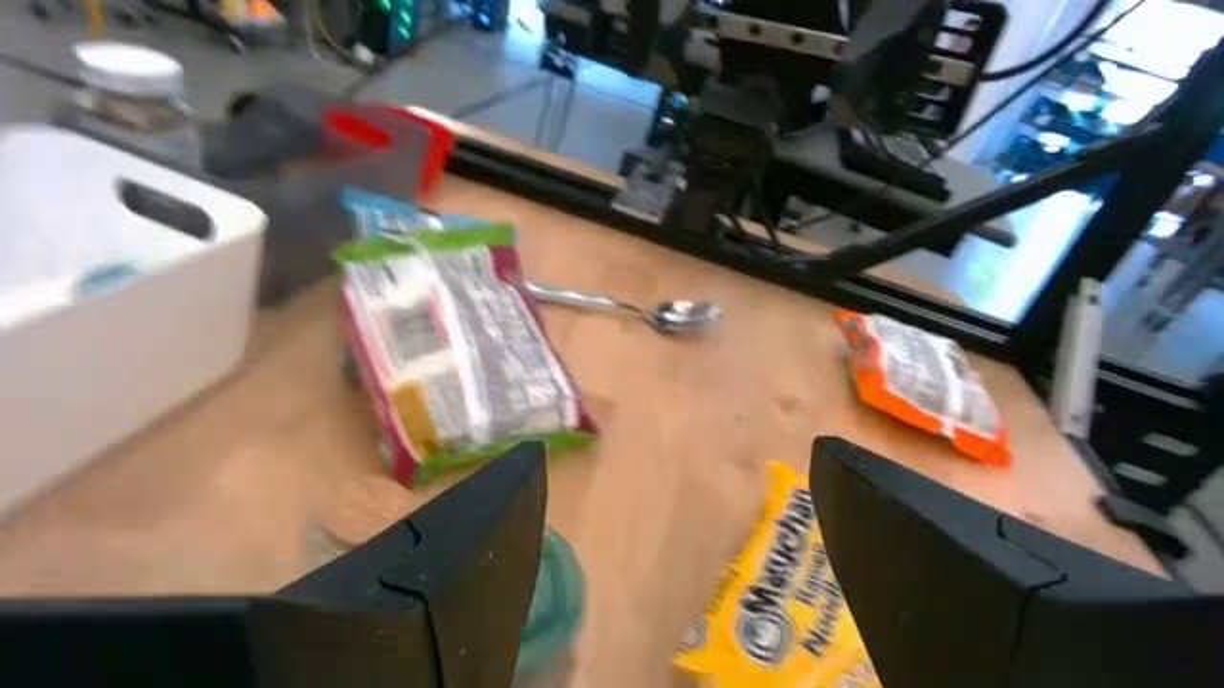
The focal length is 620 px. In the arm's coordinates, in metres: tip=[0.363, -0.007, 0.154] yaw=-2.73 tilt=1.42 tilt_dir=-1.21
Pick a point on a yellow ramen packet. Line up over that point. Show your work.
Yellow ramen packet: at (775, 637)
Where the gripper would land: (588, 645)
Error right in the picture: about 0.089 m
Error up in the picture: about 0.064 m
Picture right, in the arm's axes = (cos(yaw), sin(yaw)) = (cos(-2.73), sin(-2.73)) = (-0.916, -0.400)
Picture up, in the arm's axes = (-sin(yaw), cos(yaw)) = (0.400, -0.916)
Move = error right * picture right + error up * picture up = 0.089 * (-0.916, -0.400) + 0.064 * (0.400, -0.916) = (-0.056, -0.094) m
Goal = tip + move = (0.363, -0.007) + (-0.056, -0.094) = (0.307, -0.101) m
Length of the move = sqrt((-0.056)^2 + (-0.094)^2) = 0.109 m
Lined up to begin with (within 0.02 m)? 0.109 >= 0.02, so no
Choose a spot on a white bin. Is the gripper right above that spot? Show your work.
White bin: at (111, 352)
Where the gripper would land: (588, 645)
Error right in the picture: about -0.179 m
Error up in the picture: about 0.115 m
Picture right, in the arm's axes = (cos(yaw), sin(yaw)) = (cos(-2.73), sin(-2.73)) = (-0.916, -0.400)
Picture up, in the arm's axes = (-sin(yaw), cos(yaw)) = (0.400, -0.916)
Move = error right * picture right + error up * picture up = -0.179 * (-0.916, -0.400) + 0.115 * (0.400, -0.916) = (0.210, -0.034) m
Goal = tip + move = (0.363, -0.007) + (0.210, -0.034) = (0.573, -0.041) m
Length of the move = sqrt(0.210^2 + (-0.034)^2) = 0.213 m
Lined up (within 0.02 m)? 0.213 >= 0.02, so no
